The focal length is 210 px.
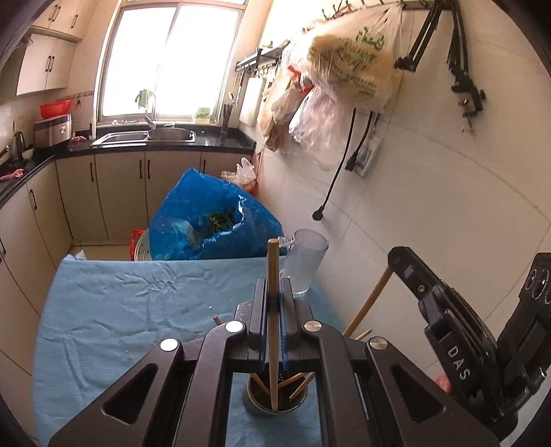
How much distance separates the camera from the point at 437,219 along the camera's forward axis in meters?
0.340

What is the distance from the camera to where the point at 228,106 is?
1443 millimetres

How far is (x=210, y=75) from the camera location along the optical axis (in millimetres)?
1373

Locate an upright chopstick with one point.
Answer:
(273, 268)

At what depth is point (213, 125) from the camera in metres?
1.587

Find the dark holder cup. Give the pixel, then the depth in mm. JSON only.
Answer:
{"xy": [284, 401], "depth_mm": 218}

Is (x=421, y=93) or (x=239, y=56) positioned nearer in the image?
(x=421, y=93)

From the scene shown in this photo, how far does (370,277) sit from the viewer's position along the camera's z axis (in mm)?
516

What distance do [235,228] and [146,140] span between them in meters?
1.054

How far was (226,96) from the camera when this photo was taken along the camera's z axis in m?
1.457

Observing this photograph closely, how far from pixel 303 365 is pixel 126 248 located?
65.54 inches

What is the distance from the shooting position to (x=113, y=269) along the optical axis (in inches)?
15.65

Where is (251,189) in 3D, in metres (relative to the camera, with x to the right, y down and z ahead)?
(-0.133, -0.239, 1.234)

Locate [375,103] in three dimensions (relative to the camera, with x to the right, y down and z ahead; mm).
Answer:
(236, -295, 385)

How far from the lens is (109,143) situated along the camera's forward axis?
0.983 meters

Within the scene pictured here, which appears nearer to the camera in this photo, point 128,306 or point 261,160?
point 128,306

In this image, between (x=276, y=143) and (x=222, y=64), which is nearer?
(x=276, y=143)

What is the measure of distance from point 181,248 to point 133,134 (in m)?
1.172

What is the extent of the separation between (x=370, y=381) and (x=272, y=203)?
1.034m
